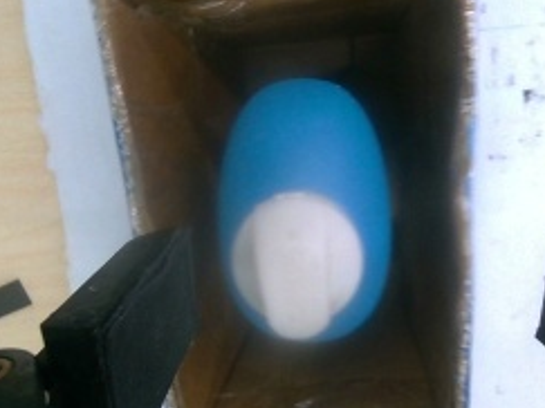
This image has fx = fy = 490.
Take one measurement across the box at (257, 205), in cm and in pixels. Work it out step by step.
Real span ~ 10.1 cm
Opposite edges: (131, 205), (467, 205)
Span in the image = 467 - 131 = 336 px
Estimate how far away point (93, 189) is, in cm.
32.5
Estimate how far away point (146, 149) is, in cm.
15.3
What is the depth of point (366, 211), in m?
0.141
